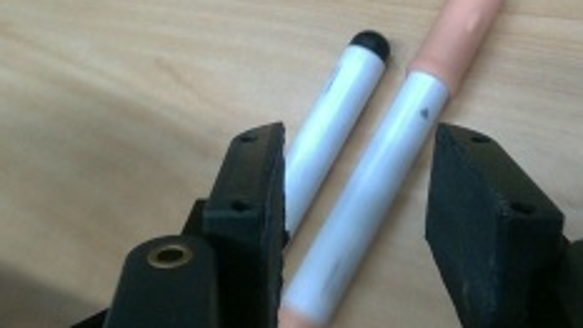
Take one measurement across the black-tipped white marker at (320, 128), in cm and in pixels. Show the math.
Actual span ~ 1.4 cm
Edges: (304, 120), (344, 142)
Apparent span = sqrt((344 - 304)**2 + (142 - 120)**2) = 46 px
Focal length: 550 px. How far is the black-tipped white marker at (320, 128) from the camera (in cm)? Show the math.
Depth = focal length * actual span / apparent span = 550 * 1.4 / 46 = 16.7 cm
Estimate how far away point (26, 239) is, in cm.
21.4
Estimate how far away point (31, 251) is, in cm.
21.0
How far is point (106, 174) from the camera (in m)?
0.213
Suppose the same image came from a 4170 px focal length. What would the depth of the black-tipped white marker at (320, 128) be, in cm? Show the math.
Depth = focal length * actual span / apparent span = 4170 * 1.4 / 46 = 126.9 cm
